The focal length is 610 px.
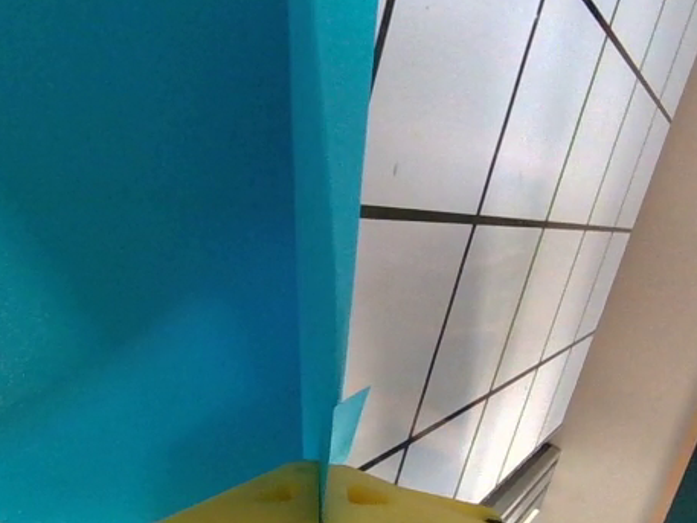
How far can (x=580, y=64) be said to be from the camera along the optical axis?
29.2 centimetres

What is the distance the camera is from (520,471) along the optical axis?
0.55 metres

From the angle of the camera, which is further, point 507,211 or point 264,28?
point 507,211

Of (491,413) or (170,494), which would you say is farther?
(491,413)

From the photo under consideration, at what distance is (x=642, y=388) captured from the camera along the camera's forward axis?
2.075ft

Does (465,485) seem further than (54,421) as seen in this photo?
Yes

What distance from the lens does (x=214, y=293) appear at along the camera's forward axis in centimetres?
11.8

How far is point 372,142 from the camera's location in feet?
0.54

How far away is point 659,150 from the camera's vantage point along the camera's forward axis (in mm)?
561

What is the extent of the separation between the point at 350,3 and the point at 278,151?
0.128 feet

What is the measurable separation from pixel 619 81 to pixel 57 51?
0.35m

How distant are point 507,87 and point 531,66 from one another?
22 mm

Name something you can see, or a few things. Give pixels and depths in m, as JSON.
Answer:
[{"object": "paper", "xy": [118, 203], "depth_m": 0.097}, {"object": "white grid table", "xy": [484, 96], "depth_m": 0.215}]

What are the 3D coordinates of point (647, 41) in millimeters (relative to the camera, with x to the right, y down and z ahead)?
(185, -136, 389)

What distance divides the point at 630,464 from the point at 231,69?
0.67 meters

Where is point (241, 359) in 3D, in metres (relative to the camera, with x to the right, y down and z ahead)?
(-0.023, 0.021, 0.129)

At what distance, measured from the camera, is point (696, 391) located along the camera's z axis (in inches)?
24.06

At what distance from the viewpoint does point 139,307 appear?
0.350 feet
